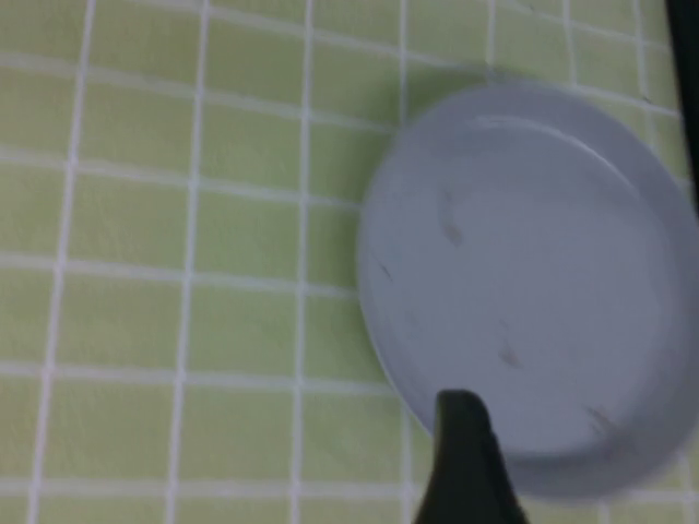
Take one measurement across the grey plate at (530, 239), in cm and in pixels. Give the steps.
True size ≈ 22.0 cm
Edge pixels: (528, 85), (528, 491)
Apparent size = 491 - 85 = 406 px
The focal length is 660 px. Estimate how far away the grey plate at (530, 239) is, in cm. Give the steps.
Depth = focal length × true size / apparent size = 660 × 22.0 / 406 = 35.8 cm
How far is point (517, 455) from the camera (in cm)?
31.2
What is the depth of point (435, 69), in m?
0.36
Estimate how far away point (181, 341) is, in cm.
28.8
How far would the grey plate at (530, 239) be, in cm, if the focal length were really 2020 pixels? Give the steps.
Depth = focal length × true size / apparent size = 2020 × 22.0 / 406 = 109.5 cm
